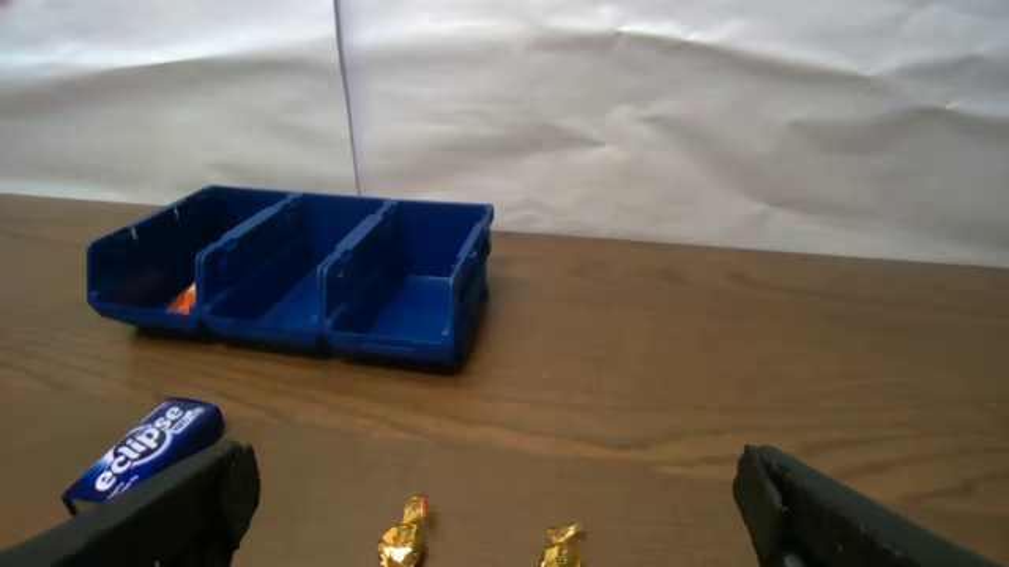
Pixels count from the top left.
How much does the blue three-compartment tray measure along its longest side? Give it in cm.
My estimate is 30.5cm.

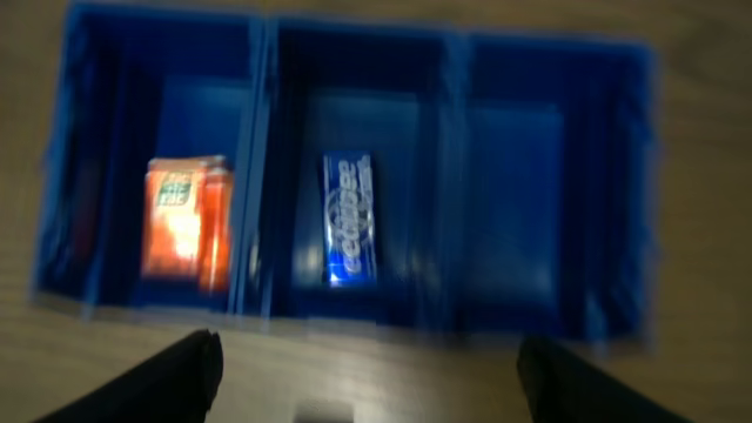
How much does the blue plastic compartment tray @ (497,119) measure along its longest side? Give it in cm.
My estimate is 29.4cm.

